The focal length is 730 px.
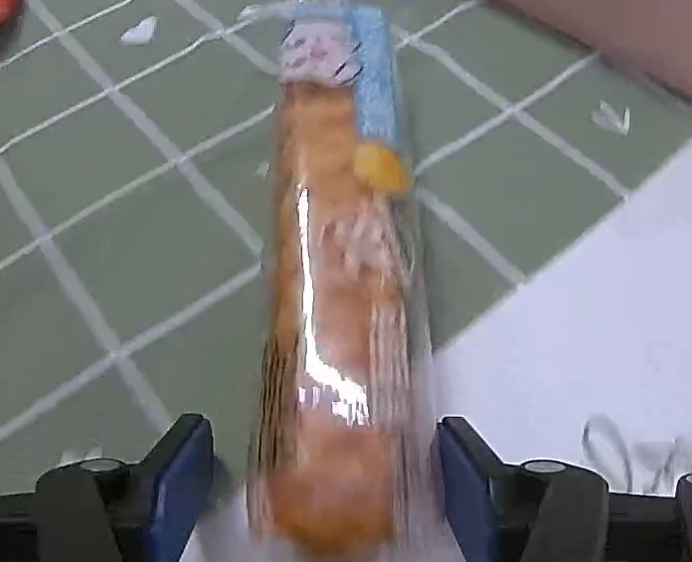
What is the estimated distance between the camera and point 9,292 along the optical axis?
0.200m

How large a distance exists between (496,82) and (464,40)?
0.98 inches

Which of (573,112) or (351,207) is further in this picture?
(573,112)

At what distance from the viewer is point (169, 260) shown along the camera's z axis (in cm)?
20.5

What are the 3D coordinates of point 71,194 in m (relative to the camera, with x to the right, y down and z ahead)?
(-0.086, -0.027, 0.221)

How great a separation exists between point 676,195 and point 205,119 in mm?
153

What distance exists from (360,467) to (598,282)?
4.01 inches

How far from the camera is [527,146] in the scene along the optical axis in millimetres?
226

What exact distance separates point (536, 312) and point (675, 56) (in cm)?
11.2

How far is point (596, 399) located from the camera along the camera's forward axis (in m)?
0.176

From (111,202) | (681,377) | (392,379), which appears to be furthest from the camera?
(111,202)

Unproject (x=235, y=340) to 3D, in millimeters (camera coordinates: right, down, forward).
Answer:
(-28, 15, 189)

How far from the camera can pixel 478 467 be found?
0.111 m

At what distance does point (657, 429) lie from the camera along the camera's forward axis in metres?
0.170

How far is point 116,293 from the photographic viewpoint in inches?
7.83

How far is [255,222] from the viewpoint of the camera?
8.33 inches

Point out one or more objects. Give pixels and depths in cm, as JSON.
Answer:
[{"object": "biscuit tube", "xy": [342, 282], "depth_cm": 14.2}]

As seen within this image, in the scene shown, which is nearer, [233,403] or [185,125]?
[233,403]
